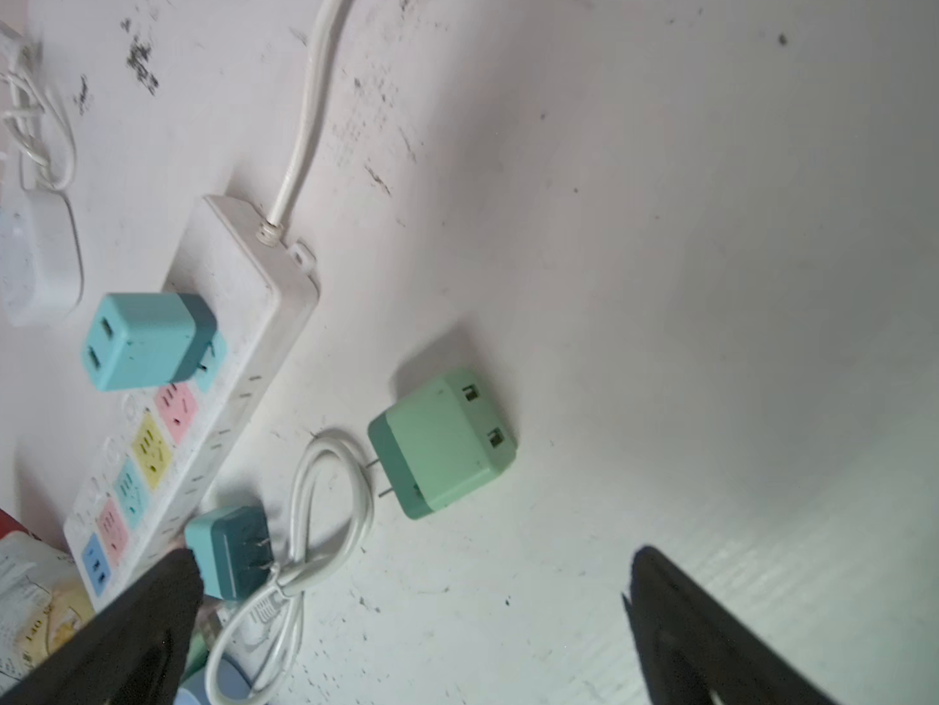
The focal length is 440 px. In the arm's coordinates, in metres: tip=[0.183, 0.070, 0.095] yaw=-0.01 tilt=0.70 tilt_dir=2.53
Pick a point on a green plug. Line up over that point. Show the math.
Green plug: pixel (443, 441)
Where the gripper would land: (540, 439)
Offset right in the image ≈ -0.027 m
Offset up in the image ≈ 0.002 m
Image right, in the arm's axes = (cos(yaw), sin(yaw)) = (cos(-0.01), sin(-0.01)) = (1.000, -0.010)
Image up, in the arm's axes = (-sin(yaw), cos(yaw)) = (0.010, 1.000)
Move = offset right × image right + offset up × image up = -0.027 × (1.000, -0.010) + 0.002 × (0.010, 1.000) = (-0.027, 0.002) m
Goal = tip + move = (0.183, 0.070) + (-0.027, 0.002) = (0.156, 0.072) m
Length of the move = √((-0.027)² + 0.002²) = 0.027 m
Lined up already (within 0.02 m)? 0.027 ≥ 0.02, so no
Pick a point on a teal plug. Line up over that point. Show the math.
Teal plug: pixel (148, 340)
Where the gripper would land: (540, 439)
Offset right in the image ≈ -0.155 m
Offset up in the image ≈ 0.032 m
Image right, in the arm's axes = (cos(yaw), sin(yaw)) = (cos(-0.01), sin(-0.01)) = (1.000, -0.010)
Image up, in the arm's axes = (-sin(yaw), cos(yaw)) = (0.010, 1.000)
Move = offset right × image right + offset up × image up = -0.155 × (1.000, -0.010) + 0.032 × (0.010, 1.000) = (-0.155, 0.034) m
Goal = tip + move = (0.183, 0.070) + (-0.155, 0.034) = (0.028, 0.104) m
Length of the move = √((-0.155)² + 0.034²) = 0.159 m
Lined up already (within 0.02 m)? 0.159 ≥ 0.02, so no
